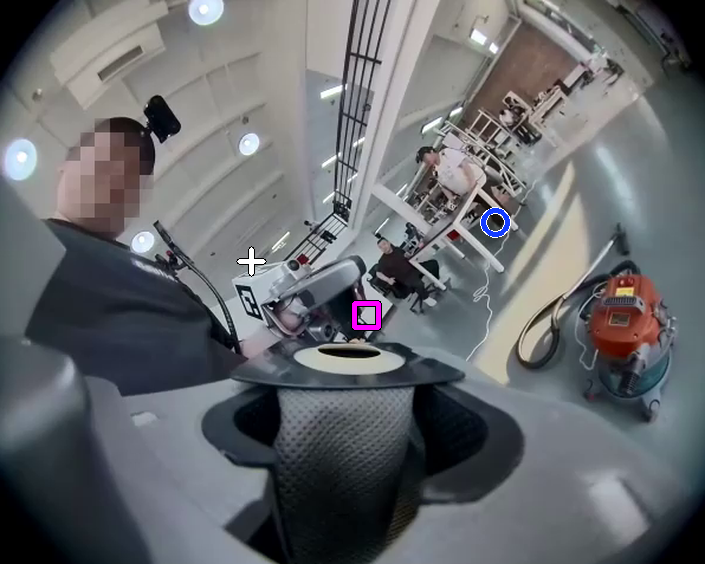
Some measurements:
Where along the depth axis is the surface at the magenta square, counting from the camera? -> 14.1 ft
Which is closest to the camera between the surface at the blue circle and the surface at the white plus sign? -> the surface at the blue circle
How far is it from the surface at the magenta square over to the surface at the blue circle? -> 10.7 ft
